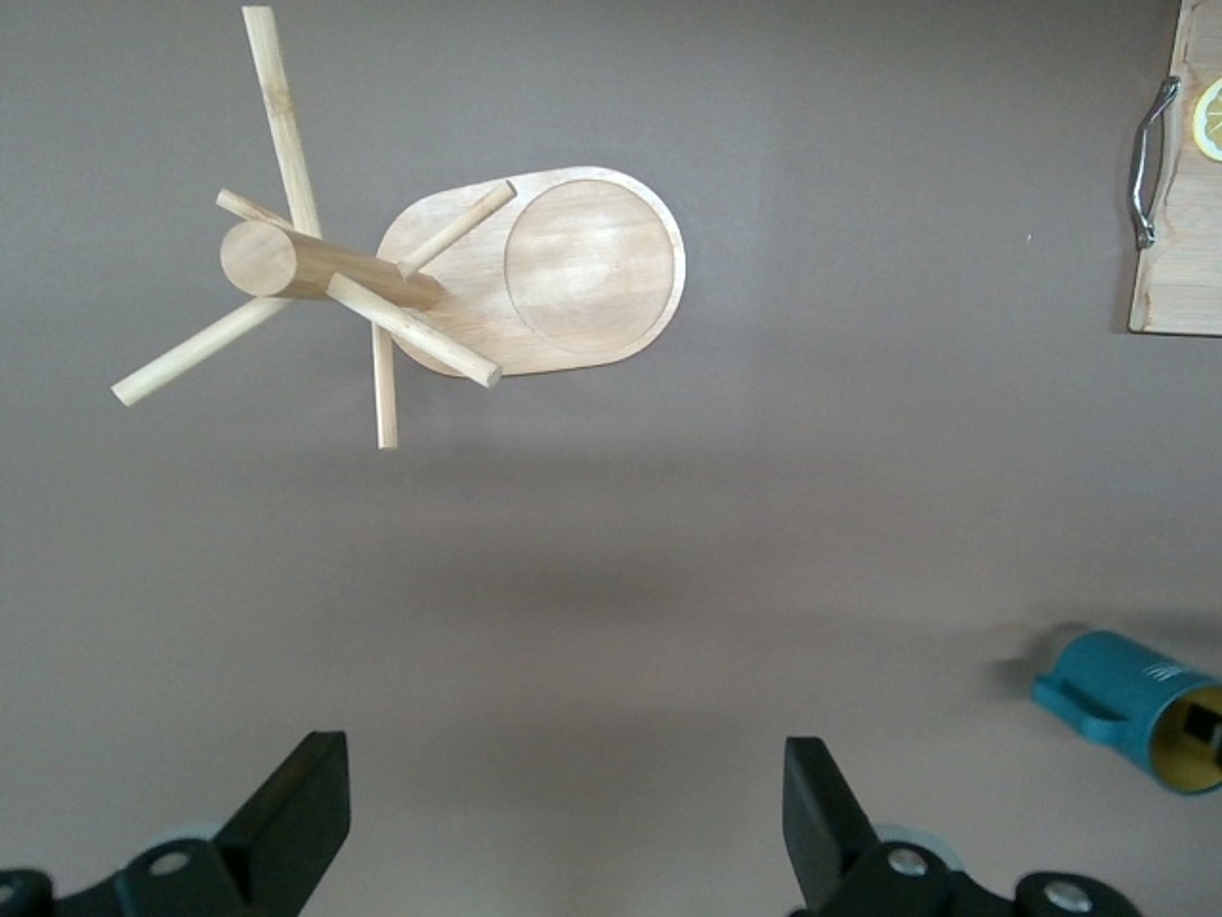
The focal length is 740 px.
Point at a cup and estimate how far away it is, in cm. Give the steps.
Pixel: (1131, 698)
Edges: (1119, 751), (1166, 657)
Size in pixels = sqrt((1166 - 1119)^2 + (751 - 657)^2) = 105 px
Physical size ≈ 7.5 cm
Depth = focal length * physical size / size in pixels = 740 * 7.5 / 105 = 52.9 cm
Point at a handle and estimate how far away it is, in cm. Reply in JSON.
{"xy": [1142, 214], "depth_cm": 53.8}
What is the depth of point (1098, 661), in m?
0.536
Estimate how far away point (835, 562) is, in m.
0.578
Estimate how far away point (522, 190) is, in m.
0.506
